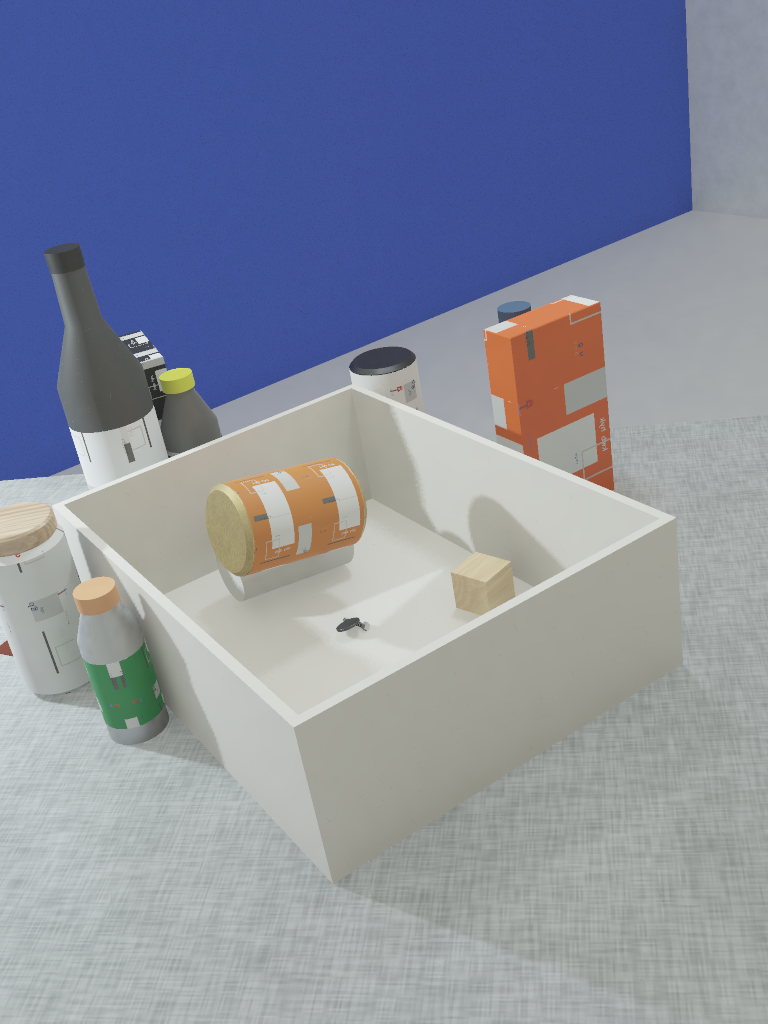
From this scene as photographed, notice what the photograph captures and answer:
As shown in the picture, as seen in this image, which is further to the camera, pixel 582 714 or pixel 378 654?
pixel 378 654

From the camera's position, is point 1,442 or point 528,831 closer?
point 528,831

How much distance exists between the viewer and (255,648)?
912 millimetres

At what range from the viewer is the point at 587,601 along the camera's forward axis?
732 mm

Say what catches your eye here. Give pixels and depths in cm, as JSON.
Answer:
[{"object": "jar", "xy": [40, 599], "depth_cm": 85.8}, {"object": "box", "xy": [553, 387], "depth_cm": 96.9}]

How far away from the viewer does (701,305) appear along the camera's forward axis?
3.842 m

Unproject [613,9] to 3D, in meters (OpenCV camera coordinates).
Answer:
(0.863, -1.889, 4.270)

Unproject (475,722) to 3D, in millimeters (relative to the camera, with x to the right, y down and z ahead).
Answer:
(57, 131, 708)

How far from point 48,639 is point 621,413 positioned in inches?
99.50

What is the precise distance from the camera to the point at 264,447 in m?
1.022

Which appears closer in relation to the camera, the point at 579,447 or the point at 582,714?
the point at 582,714

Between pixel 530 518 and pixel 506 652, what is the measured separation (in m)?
0.207

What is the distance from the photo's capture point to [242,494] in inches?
33.70

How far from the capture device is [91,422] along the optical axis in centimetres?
97.4

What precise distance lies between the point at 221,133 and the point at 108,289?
594 mm

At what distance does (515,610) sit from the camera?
696 millimetres

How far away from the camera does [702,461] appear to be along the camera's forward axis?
107.5 cm

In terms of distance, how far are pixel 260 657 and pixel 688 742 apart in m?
0.338
